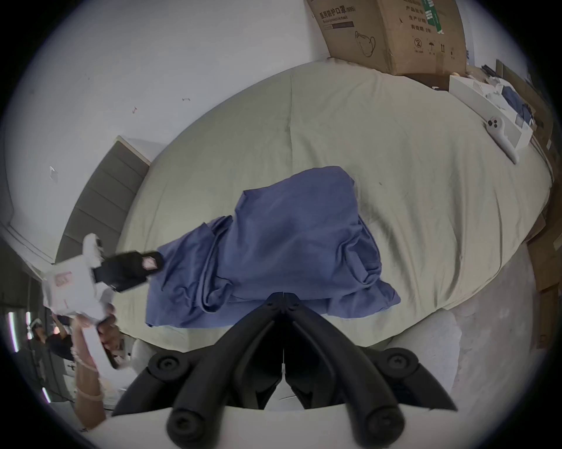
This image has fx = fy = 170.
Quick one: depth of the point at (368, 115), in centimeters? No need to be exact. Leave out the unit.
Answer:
27
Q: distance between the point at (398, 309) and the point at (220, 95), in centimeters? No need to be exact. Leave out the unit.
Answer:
121
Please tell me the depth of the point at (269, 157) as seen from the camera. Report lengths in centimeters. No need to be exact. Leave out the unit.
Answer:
32
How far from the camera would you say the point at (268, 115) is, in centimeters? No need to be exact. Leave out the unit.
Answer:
42
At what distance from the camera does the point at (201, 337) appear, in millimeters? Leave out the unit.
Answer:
211
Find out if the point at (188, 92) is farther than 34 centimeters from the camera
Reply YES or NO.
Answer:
YES
